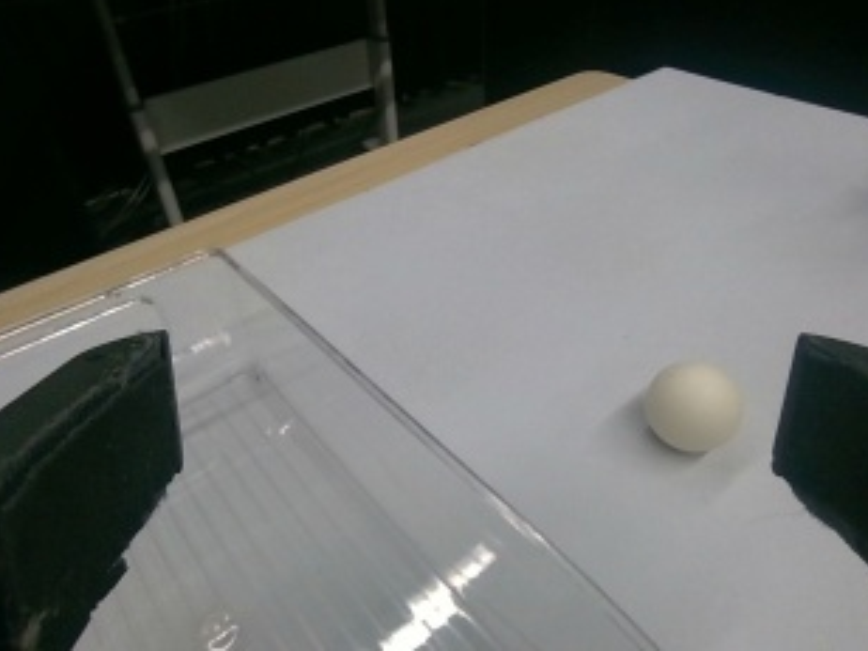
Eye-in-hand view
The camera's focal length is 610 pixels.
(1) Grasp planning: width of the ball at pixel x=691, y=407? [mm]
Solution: approximately 39 millimetres
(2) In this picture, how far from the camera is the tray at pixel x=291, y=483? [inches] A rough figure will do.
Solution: approximately 11 inches
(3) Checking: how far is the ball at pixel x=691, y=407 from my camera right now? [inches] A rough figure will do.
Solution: approximately 10 inches
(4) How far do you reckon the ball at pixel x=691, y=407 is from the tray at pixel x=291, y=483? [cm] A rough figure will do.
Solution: approximately 18 centimetres
